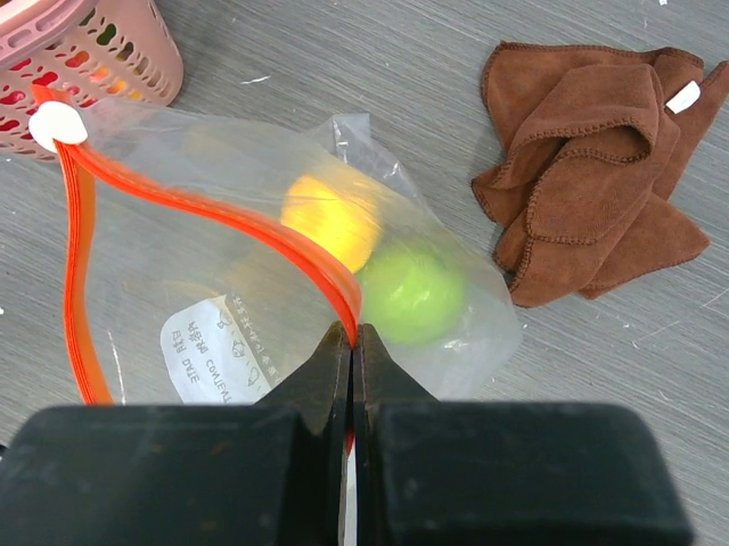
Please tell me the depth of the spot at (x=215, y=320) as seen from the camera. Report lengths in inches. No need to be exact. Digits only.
15
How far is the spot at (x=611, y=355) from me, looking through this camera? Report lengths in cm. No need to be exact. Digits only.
38
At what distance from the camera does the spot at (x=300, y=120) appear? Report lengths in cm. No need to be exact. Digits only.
38
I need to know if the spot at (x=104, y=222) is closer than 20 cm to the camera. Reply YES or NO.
NO.
